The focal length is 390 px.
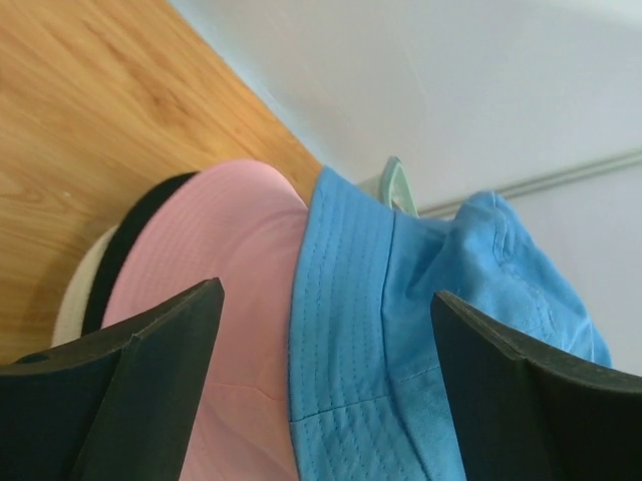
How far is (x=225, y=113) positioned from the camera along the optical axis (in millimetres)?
539

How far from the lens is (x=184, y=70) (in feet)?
1.575

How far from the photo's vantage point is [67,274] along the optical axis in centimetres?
29.6

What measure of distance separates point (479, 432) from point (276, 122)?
636 millimetres

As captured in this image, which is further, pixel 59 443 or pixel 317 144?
pixel 317 144

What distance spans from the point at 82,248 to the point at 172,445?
0.862 feet

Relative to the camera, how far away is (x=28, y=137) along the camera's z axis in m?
0.295

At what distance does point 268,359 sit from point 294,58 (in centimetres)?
54.0

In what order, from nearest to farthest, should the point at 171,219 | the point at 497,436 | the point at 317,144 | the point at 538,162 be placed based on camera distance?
the point at 497,436, the point at 171,219, the point at 317,144, the point at 538,162

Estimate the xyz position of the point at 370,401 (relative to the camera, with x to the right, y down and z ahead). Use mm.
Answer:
(19, 68, 170)

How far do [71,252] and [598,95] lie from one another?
85.1 centimetres

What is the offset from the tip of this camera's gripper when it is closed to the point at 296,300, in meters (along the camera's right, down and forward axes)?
(-0.014, 0.008, 0.035)

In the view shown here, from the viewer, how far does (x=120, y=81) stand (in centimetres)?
38.7

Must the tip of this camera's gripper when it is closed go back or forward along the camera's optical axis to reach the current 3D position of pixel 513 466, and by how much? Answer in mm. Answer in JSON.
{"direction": "back", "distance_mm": 68}

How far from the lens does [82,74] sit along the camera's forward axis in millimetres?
350

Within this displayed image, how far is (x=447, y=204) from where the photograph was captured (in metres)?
1.010

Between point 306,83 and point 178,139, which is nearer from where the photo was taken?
point 178,139

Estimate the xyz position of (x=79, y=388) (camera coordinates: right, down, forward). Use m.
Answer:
(-0.042, 0.024, 0.065)

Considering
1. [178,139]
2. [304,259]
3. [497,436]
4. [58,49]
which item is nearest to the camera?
[497,436]

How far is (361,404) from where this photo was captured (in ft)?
0.554

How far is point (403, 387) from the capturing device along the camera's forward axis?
0.557 feet

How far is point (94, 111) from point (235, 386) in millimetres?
300

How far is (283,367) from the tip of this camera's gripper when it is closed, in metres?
0.052

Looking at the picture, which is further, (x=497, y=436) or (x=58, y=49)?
(x=58, y=49)

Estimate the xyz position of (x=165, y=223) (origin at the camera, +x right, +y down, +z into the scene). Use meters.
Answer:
(-0.102, -0.013, 0.245)

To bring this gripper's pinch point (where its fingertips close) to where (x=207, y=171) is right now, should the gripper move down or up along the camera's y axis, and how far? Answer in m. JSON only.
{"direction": "up", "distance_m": 0.069}

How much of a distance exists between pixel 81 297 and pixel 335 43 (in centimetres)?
51.0
